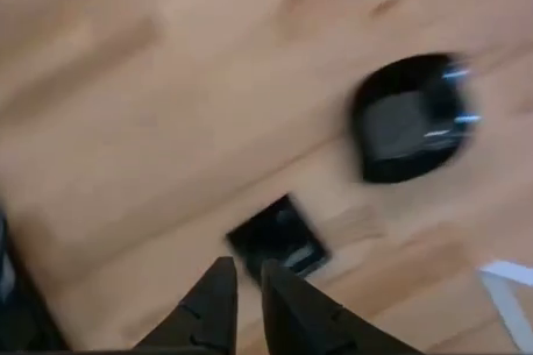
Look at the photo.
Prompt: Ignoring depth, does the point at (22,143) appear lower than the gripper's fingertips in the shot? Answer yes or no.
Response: No.

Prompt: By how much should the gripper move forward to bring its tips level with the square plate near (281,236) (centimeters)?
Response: 17.9

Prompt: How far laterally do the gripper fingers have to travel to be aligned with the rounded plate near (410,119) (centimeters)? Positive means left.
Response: -13.8

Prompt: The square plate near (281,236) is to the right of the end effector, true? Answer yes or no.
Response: Yes.

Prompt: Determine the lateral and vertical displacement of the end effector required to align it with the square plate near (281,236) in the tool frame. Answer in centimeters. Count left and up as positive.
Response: [-4.0, -6.7]

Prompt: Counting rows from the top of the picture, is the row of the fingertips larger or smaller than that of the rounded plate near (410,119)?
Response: Larger.

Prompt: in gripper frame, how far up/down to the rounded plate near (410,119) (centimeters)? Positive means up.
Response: 2.2

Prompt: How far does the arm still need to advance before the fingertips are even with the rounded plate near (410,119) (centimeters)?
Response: 20.0

